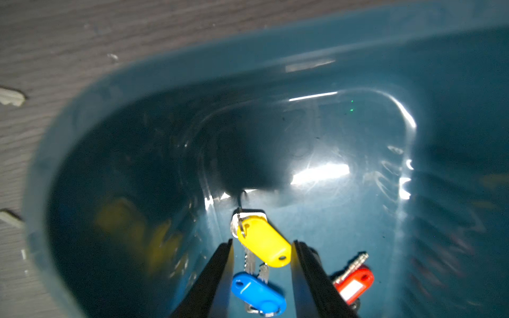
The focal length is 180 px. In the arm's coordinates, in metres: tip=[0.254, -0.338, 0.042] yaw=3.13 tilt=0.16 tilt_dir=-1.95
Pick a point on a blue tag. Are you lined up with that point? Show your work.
Blue tag: at (257, 290)
Going straight down, the gripper lands at: (256, 227)
Error right in the picture ≈ 0.001 m
Error up in the picture ≈ -0.056 m
Picture right, in the arm's axes = (cos(yaw), sin(yaw)) = (cos(3.13), sin(3.13)) = (-1.000, 0.012)
Picture up, in the arm's axes = (-sin(yaw), cos(yaw)) = (-0.012, -1.000)
Move = error right × picture right + error up × picture up = 0.001 × (-1.000, 0.012) + (-0.056) × (-0.012, -1.000) = (0.000, 0.056) m
Target = tip + move = (0.254, -0.338) + (0.000, 0.056) = (0.254, -0.282) m
Distance to move = √(0.000² + 0.056²) = 0.056 m
Lined up (within 0.02 m)? 0.056 ≥ 0.02, so no
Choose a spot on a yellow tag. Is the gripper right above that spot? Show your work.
Yellow tag: at (264, 241)
Going straight down, the gripper lands at: (256, 227)
Error right in the picture ≈ 0.006 m
Error up in the picture ≈ -0.010 m
Picture right, in the arm's axes = (cos(yaw), sin(yaw)) = (cos(3.13), sin(3.13)) = (-1.000, 0.012)
Picture up, in the arm's axes = (-sin(yaw), cos(yaw)) = (-0.012, -1.000)
Move = error right × picture right + error up × picture up = 0.006 × (-1.000, 0.012) + (-0.010) × (-0.012, -1.000) = (-0.006, 0.010) m
Target = tip + move = (0.254, -0.338) + (-0.006, 0.010) = (0.248, -0.328) m
Distance to move = √((-0.006)² + 0.010²) = 0.012 m
Lined up (within 0.02 m)? 0.012 < 0.02, so yes
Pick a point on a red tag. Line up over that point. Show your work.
Red tag: at (353, 283)
Going straight down, the gripper lands at: (256, 227)
Error right in the picture ≈ 0.073 m
Error up in the picture ≈ -0.052 m
Picture right, in the arm's axes = (cos(yaw), sin(yaw)) = (cos(3.13), sin(3.13)) = (-1.000, 0.012)
Picture up, in the arm's axes = (-sin(yaw), cos(yaw)) = (-0.012, -1.000)
Move = error right × picture right + error up × picture up = 0.073 × (-1.000, 0.012) + (-0.052) × (-0.012, -1.000) = (-0.072, 0.053) m
Target = tip + move = (0.254, -0.338) + (-0.072, 0.053) = (0.182, -0.285) m
Distance to move = √((-0.072)² + 0.053²) = 0.089 m
Lined up before the move (within 0.02 m)? 0.089 ≥ 0.02, so no
